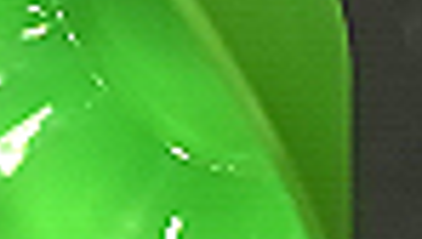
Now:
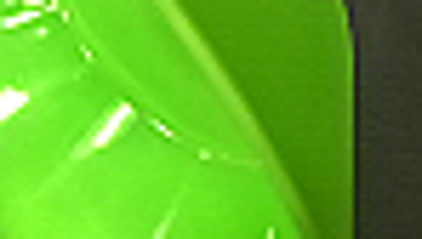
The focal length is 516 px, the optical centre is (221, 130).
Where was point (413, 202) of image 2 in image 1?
out of view
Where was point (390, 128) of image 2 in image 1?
out of view
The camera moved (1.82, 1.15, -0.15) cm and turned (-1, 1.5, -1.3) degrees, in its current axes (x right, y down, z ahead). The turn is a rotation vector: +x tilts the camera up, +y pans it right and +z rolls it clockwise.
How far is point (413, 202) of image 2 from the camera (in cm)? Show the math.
In image 1: out of view, so can't triangulate
Estimated depth ≈ 38.4 cm
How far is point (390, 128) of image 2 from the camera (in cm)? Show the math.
In image 1: out of view, so can't triangulate
Estimated depth ≈ 39.8 cm
